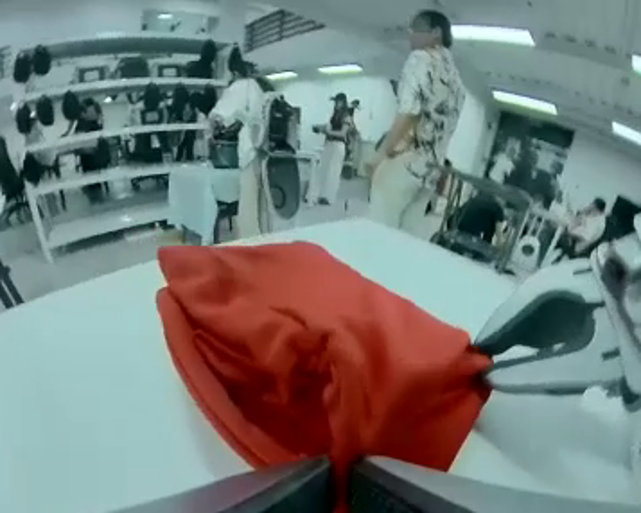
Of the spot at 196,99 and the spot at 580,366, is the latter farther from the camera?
No.
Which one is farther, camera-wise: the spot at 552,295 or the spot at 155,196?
The spot at 155,196.
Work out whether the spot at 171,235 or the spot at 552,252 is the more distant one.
The spot at 552,252.
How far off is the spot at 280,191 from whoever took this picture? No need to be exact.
2.0 m.
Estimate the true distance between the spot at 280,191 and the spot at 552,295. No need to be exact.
1.9 m.
